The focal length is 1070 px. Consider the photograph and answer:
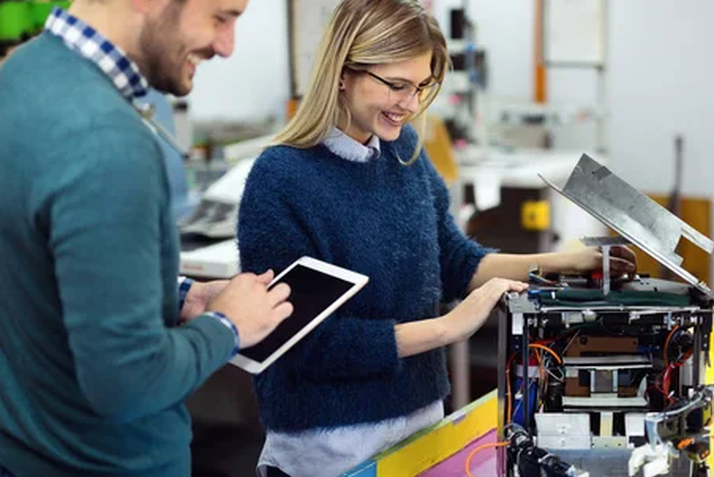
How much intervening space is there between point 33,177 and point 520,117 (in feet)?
13.3

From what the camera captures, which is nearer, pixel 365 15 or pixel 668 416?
pixel 668 416

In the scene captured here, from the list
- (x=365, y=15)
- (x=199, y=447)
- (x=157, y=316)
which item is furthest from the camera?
(x=199, y=447)

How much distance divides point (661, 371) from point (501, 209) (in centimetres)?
313

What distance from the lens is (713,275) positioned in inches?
200

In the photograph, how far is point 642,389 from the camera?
4.70 ft

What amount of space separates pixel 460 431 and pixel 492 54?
419cm

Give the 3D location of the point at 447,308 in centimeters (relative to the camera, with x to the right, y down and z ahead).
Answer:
(27, 21, 322)

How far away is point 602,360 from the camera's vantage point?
4.66 feet

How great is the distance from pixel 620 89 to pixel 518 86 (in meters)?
0.54

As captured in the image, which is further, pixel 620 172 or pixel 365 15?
pixel 620 172

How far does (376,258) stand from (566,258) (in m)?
0.35

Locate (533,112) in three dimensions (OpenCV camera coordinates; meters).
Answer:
(0.81, -0.57, 4.87)

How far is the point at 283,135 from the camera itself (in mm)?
1657

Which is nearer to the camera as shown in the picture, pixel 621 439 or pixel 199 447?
pixel 621 439

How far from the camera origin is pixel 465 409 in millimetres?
1712

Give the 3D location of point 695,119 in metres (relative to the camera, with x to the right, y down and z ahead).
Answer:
(1.63, -0.57, 5.09)

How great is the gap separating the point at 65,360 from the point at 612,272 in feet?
2.86

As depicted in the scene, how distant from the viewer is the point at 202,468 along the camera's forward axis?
314cm

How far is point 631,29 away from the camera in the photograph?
17.2 ft

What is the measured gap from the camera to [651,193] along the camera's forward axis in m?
5.27

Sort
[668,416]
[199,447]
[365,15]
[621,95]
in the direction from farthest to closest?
[621,95] > [199,447] > [365,15] > [668,416]

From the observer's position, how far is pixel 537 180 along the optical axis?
4212 mm
